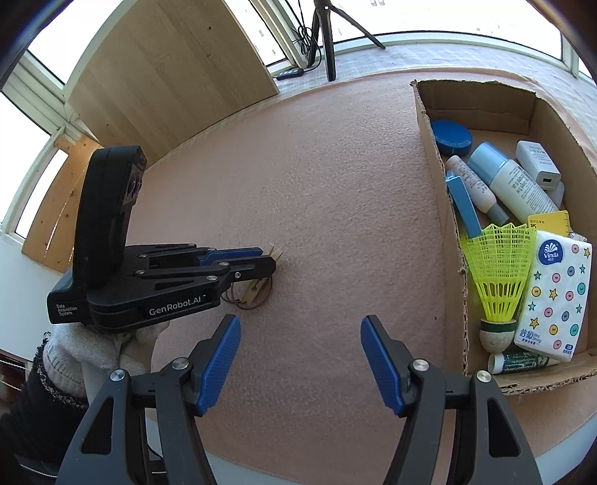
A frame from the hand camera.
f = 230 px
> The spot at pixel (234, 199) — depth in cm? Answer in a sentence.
The spot at pixel (234, 199) is at a depth of 28.6 centimeters.
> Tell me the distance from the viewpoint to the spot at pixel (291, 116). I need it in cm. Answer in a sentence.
The distance from the camera to the spot at pixel (291, 116) is 31.4 centimeters.
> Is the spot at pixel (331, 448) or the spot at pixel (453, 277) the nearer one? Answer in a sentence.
Weighing the spot at pixel (331, 448) against the spot at pixel (453, 277) for camera distance, the nearer is the spot at pixel (453, 277).
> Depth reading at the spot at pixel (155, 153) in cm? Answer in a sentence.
By my estimate, the spot at pixel (155, 153) is 50.5 centimeters from the camera.
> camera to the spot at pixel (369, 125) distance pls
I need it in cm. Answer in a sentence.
Seen from the camera, the spot at pixel (369, 125) lies at a depth of 24.1 centimeters.
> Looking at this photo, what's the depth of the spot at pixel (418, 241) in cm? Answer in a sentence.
From the lens, the spot at pixel (418, 241) is about 17.1 centimeters away.
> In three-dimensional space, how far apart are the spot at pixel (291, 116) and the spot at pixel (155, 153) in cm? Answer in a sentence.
In the real scene, the spot at pixel (291, 116) and the spot at pixel (155, 153) are separated by 44.5 centimeters, point to point.
